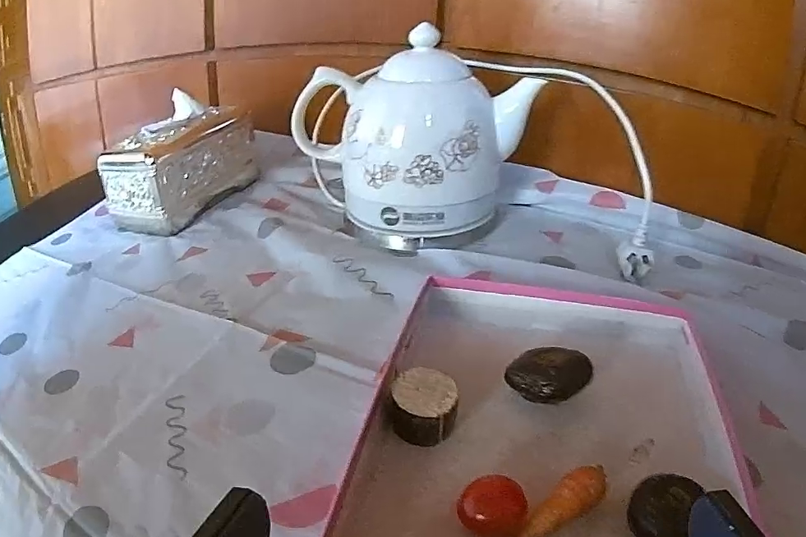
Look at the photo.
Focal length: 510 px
Query: After applying np.flipud to the image, which would appear higher, the white kettle or the tomato at (493, 506)?
Result: The tomato
Query: If my eyes are on the carrot and I'm where the camera is, should I glance left or right to spot the white kettle?
Result: Left
Query: Would a gripper starting at the right edge of the image have less or more risk of hitting the carrot than one at the left edge?
Result: More
Query: Assuming they are the same real size, which would fill more of this camera's frame, the white kettle or the tomato at (493, 506)?
Result: The tomato
Query: Subtracting the camera distance of the carrot from that of the white kettle, is the result positive or negative?
Result: Positive
